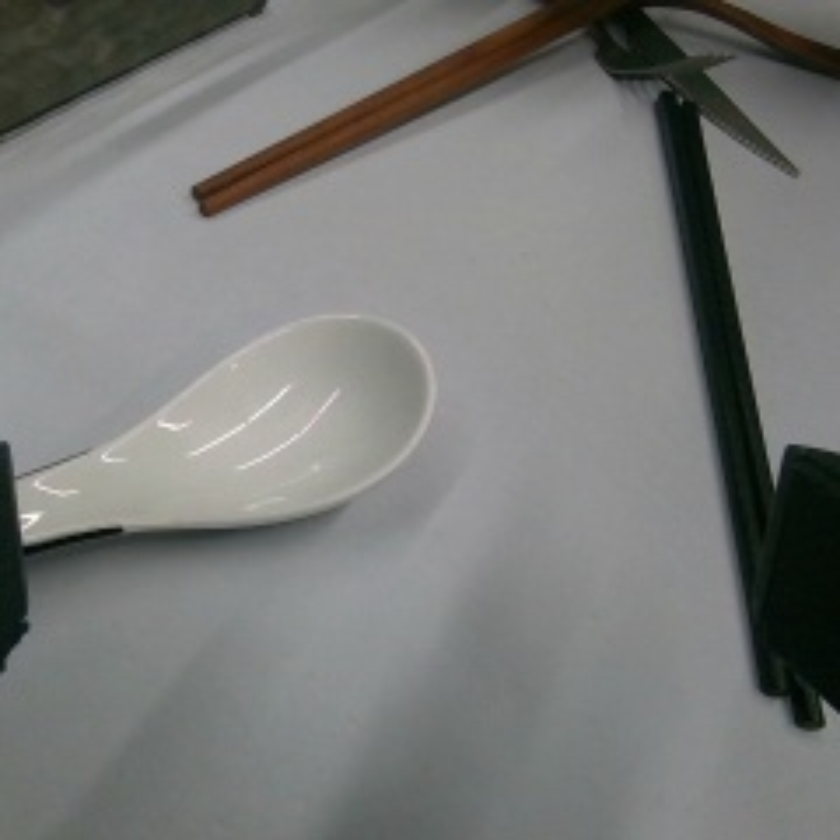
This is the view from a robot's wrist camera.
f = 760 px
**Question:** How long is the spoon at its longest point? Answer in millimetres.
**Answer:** Somewhere around 69 mm.

